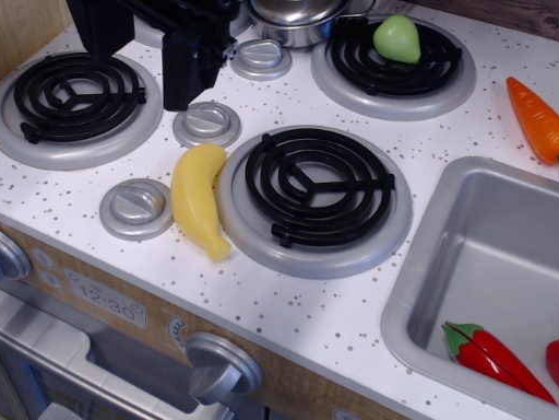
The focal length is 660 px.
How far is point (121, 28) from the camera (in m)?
0.335
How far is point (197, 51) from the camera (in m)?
0.275
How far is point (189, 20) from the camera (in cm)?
27.0
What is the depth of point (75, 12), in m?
0.309
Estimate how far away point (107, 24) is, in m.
0.324
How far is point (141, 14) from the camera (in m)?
0.291
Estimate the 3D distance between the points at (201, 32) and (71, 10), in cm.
7.7
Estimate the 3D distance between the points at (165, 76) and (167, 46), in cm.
1.9
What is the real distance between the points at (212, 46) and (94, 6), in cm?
7.3
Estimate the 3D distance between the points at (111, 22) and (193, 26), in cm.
7.2
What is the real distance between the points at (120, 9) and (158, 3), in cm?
4.7
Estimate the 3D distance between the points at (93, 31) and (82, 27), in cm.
0.6
